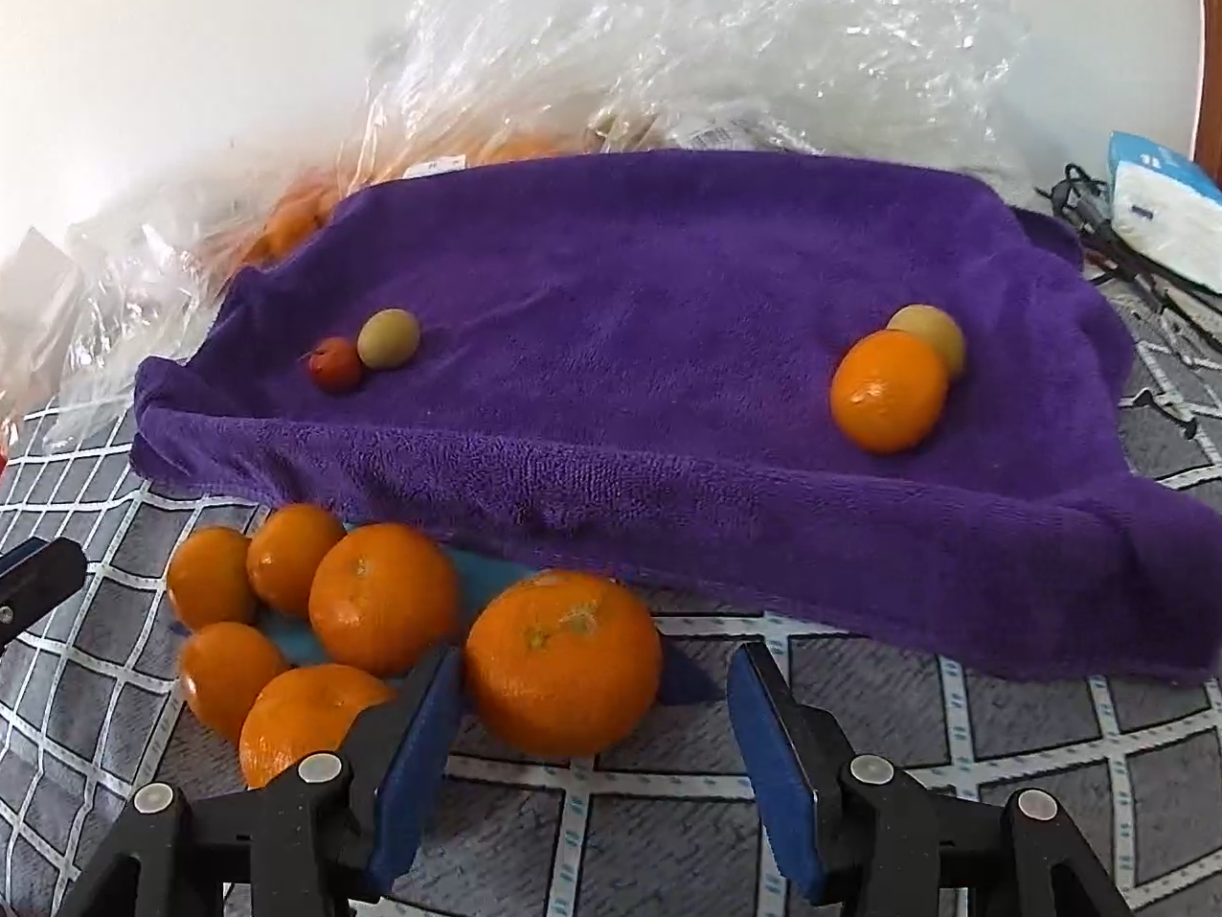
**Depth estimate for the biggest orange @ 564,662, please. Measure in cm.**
~10.8 cm.

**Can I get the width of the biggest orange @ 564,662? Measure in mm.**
~40 mm.

